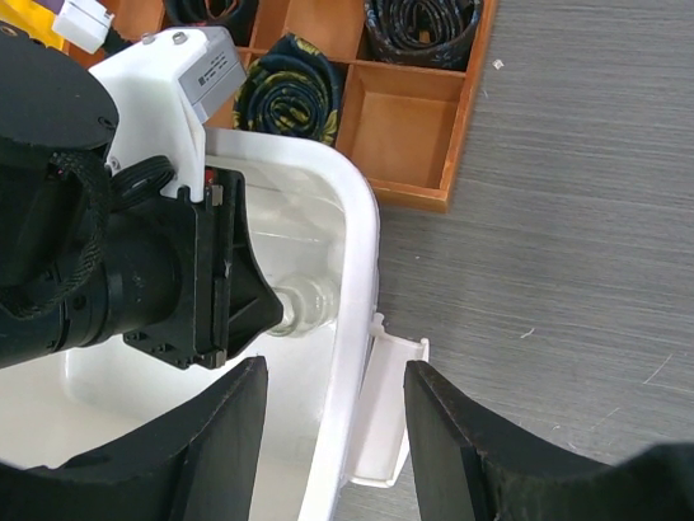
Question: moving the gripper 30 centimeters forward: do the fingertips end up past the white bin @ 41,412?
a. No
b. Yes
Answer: b

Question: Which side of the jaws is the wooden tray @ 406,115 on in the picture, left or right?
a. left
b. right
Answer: b

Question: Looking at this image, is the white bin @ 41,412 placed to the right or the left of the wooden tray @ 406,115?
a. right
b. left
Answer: b

